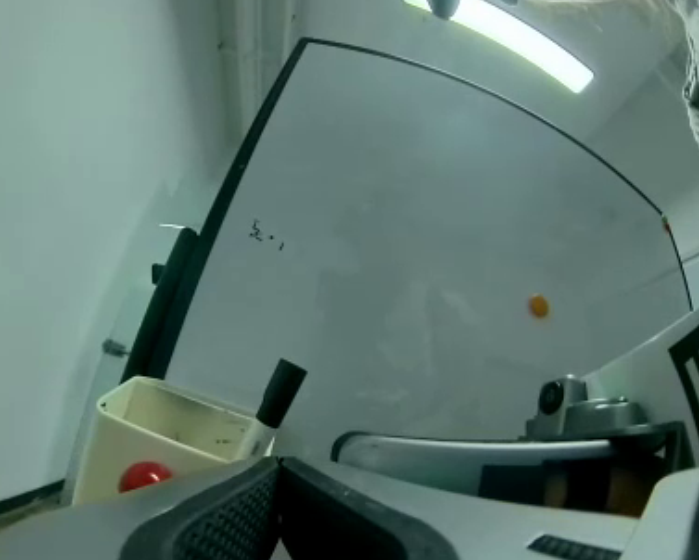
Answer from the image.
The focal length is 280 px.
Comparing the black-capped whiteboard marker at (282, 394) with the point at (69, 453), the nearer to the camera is the black-capped whiteboard marker at (282, 394).
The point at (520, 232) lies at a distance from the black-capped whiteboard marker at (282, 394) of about 489 millimeters.
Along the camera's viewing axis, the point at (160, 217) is 1831 millimeters out.
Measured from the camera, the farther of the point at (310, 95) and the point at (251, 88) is the point at (251, 88).
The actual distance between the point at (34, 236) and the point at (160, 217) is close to 1099 millimeters.
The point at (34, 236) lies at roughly 764 millimeters from the camera.
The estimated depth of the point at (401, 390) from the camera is 305 millimeters.
